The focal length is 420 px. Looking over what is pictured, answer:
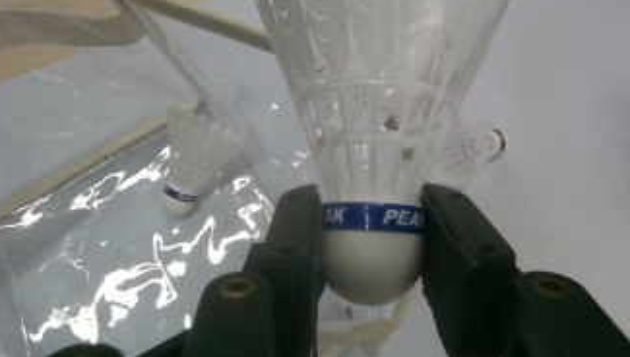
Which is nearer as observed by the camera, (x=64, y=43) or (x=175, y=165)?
(x=64, y=43)

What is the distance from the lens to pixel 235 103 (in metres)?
0.380

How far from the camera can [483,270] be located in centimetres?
7.2

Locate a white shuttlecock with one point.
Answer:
(375,127)

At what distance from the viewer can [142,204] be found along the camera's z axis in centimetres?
34.5

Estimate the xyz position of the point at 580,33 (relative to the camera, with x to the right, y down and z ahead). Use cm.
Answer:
(30.1, -16.4, 46.9)

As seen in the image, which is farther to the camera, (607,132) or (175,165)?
(607,132)

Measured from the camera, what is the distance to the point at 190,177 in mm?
324

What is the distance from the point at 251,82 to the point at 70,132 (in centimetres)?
15.4

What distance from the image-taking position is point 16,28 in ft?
0.703

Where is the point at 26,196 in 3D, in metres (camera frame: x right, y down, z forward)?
(-0.223, 0.014, 0.331)

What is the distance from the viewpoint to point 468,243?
0.251ft

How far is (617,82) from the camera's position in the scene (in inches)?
18.17

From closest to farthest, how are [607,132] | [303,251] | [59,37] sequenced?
[303,251], [59,37], [607,132]

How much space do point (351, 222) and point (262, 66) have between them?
1.075 feet

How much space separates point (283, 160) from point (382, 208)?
0.289m

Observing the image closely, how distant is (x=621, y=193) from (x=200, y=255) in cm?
42.5

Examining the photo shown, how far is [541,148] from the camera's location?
0.424 meters
